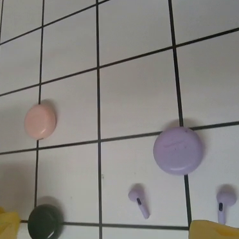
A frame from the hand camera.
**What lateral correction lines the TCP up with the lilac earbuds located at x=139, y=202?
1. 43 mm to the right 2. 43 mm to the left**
1

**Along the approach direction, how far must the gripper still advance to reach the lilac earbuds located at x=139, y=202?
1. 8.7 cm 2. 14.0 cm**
2

